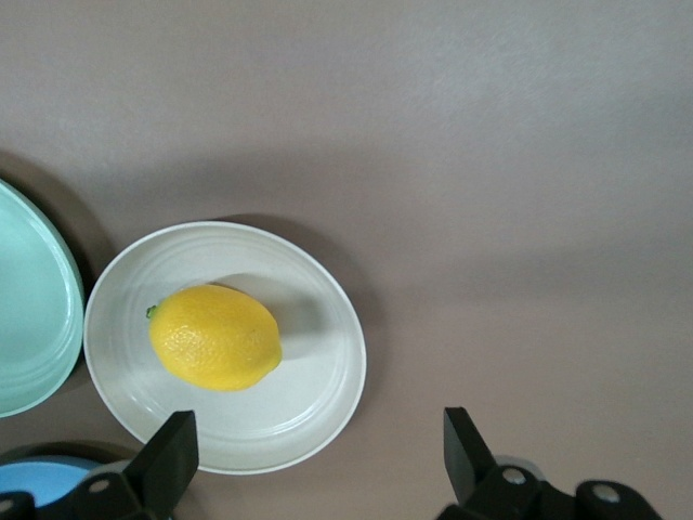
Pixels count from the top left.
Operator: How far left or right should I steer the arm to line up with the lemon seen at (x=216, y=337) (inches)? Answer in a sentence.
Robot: The sideways correction needed to align the end effector with the lemon seen at (x=216, y=337) is 2.6 in left.
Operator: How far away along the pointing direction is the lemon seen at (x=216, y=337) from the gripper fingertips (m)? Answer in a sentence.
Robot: Moving straight along its axis, the tool tip reaches the level of the lemon seen at (x=216, y=337) after 0.079 m.
